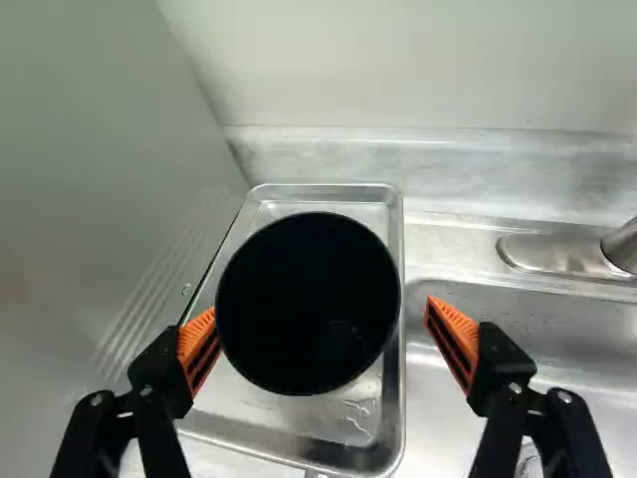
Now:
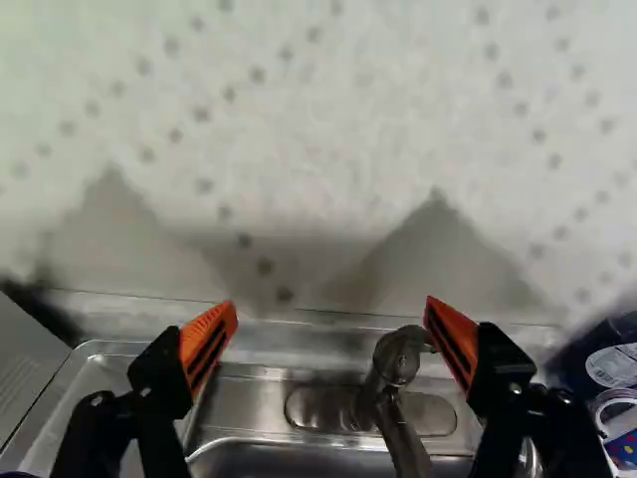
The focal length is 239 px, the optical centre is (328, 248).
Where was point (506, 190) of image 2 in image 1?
out of view
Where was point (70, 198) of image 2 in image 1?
out of view
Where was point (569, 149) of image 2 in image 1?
out of view
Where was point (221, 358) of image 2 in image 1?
[400, 206]
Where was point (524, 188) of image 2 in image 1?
out of view
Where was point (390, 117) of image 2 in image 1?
out of view
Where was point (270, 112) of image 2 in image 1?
out of view
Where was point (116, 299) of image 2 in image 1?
[292, 129]
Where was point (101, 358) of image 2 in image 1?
[272, 207]
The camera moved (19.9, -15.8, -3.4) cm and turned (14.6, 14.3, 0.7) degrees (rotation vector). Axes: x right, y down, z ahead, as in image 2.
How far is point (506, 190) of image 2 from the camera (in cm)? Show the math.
Match in image 1: out of view, so can't triangulate
Depth ~ 23.8 cm
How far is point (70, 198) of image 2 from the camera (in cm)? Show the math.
Match in image 1: out of view, so can't triangulate
Depth ~ 26.4 cm
